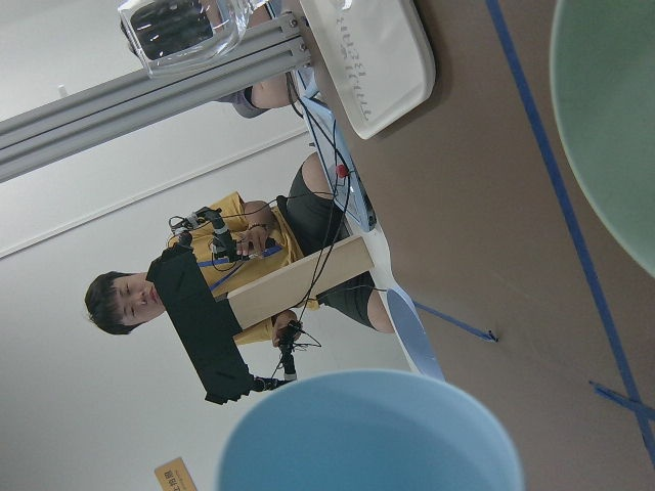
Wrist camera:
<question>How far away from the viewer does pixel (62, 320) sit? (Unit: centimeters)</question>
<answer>235.1</answer>
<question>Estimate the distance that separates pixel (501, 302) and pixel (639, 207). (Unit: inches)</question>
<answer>10.2</answer>
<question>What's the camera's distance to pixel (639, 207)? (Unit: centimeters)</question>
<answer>17.2</answer>
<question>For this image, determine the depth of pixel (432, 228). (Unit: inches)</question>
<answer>19.7</answer>
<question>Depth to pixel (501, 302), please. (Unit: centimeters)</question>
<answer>42.1</answer>
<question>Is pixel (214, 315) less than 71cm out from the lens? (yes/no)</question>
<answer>No</answer>
